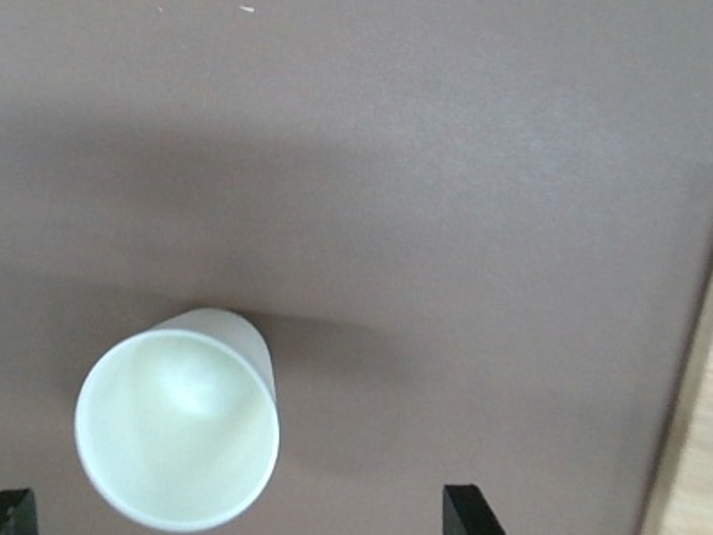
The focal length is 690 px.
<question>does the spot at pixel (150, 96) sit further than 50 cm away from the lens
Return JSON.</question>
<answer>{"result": false}</answer>
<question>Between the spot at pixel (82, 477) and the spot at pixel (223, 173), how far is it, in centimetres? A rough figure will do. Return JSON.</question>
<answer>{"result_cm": 17}</answer>
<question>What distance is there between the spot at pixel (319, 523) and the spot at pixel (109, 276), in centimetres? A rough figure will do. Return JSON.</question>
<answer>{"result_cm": 16}</answer>
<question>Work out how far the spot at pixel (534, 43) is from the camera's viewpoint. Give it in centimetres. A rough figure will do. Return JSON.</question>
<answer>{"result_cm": 31}</answer>
